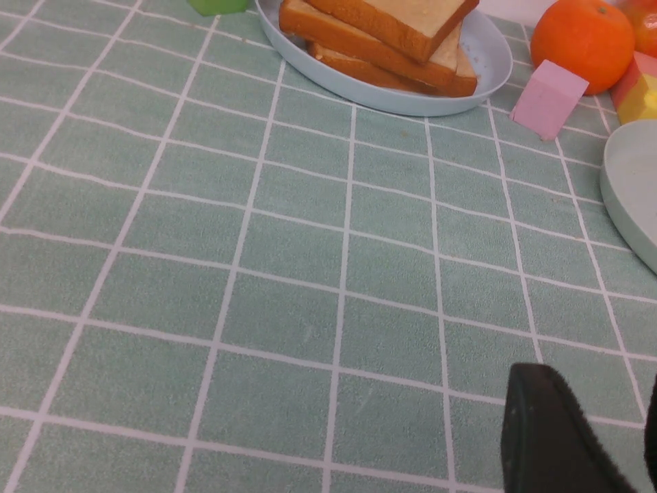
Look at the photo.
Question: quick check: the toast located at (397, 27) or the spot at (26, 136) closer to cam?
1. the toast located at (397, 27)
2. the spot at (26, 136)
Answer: 2.

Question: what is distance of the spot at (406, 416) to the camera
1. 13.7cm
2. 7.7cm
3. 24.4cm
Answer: 3.

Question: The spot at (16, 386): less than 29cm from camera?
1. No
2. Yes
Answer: 2.

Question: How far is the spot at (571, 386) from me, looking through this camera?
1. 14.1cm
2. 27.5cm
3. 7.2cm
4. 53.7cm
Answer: 2.

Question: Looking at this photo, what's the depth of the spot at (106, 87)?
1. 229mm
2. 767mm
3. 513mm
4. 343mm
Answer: 4.

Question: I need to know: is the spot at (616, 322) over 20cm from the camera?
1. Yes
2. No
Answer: 1.

